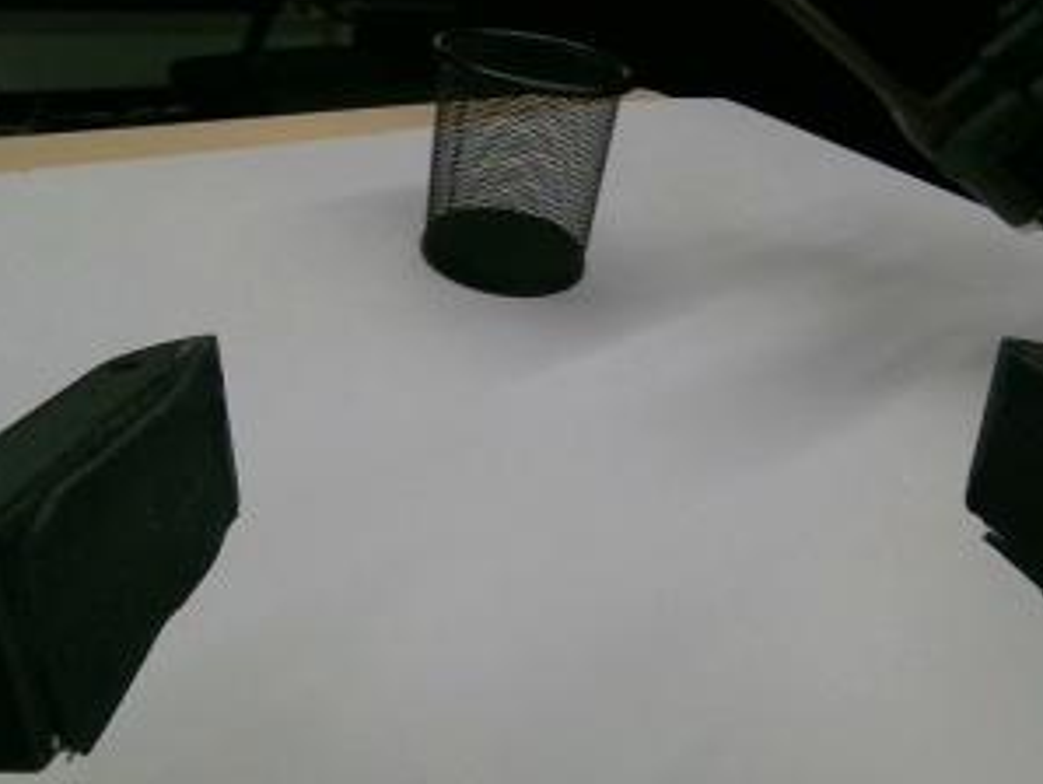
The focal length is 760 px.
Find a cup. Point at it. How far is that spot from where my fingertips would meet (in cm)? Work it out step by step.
Where the fingertips would meet: pixel (620, 377), depth ≈ 11.2 cm
Cup: pixel (533, 89), depth ≈ 29.8 cm
Ahead = object depth − fingertip depth = 29.8 − 11.2 = 18.6 cm
Right of the fingertips ≈ -1.7 cm
Down from the fingertips ≈ -11.0 cm
Distance = √(ahead² + right² + down²) = √(18.6² + (-1.7)² + (-11.0)²) = 21.7 cm
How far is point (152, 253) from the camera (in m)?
0.331
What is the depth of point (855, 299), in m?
0.421
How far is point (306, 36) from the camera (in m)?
1.557
